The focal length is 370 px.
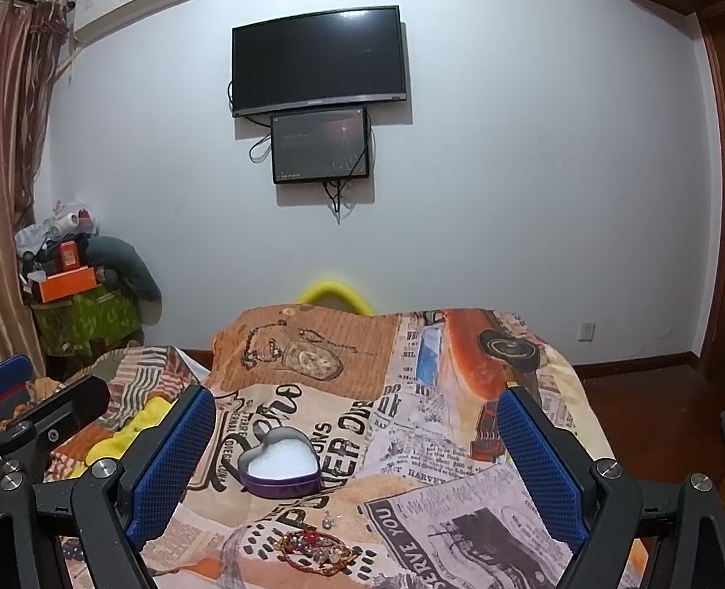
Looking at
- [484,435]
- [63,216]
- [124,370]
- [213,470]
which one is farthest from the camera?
[63,216]

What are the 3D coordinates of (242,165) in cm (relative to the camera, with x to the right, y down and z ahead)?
(-52.8, -56.9, 150.7)

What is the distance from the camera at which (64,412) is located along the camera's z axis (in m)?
0.104

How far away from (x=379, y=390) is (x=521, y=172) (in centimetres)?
120.1

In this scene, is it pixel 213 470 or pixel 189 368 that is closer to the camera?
pixel 213 470

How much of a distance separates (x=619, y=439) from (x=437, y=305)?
1.018 m

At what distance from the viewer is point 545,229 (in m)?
1.464

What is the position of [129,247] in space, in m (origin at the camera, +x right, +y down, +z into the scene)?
(-1.099, -0.221, 1.500)

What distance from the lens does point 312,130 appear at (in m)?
1.369

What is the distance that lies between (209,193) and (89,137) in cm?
90.9

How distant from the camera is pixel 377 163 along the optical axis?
1.457 m

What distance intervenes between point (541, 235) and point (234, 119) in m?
1.444

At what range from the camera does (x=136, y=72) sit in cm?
140.1

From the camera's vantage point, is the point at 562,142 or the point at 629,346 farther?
the point at 629,346

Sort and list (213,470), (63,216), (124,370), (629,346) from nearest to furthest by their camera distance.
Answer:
1. (213,470)
2. (124,370)
3. (63,216)
4. (629,346)

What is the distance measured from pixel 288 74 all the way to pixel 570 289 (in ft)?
5.091

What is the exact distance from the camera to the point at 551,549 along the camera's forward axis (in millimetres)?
284

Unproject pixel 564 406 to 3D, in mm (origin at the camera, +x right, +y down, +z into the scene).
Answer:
(372, 205, 588)

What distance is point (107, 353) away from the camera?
112.0cm

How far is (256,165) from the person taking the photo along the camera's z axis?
4.926 ft

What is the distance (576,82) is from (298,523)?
5.970 ft

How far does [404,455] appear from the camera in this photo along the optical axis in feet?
1.430

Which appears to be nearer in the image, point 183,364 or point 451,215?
point 183,364
